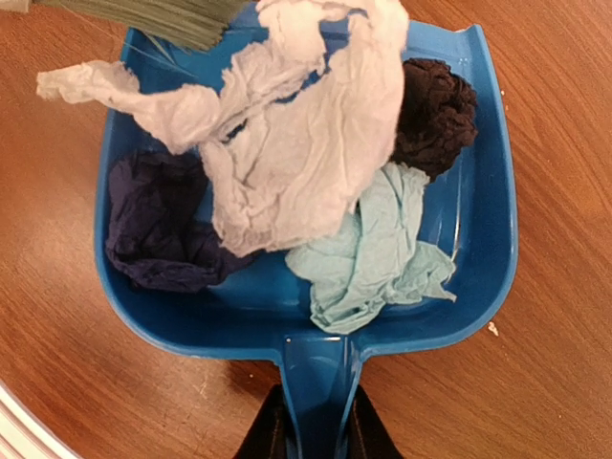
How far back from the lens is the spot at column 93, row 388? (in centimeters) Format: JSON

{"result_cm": 11}

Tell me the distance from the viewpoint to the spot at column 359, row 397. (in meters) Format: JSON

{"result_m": 0.07}

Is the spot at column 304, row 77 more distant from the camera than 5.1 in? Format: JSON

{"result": false}

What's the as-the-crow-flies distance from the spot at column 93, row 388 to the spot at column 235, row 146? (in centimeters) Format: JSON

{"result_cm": 13}

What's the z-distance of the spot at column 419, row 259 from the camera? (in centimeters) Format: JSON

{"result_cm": 8}

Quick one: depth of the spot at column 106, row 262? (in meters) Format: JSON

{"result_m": 0.07}

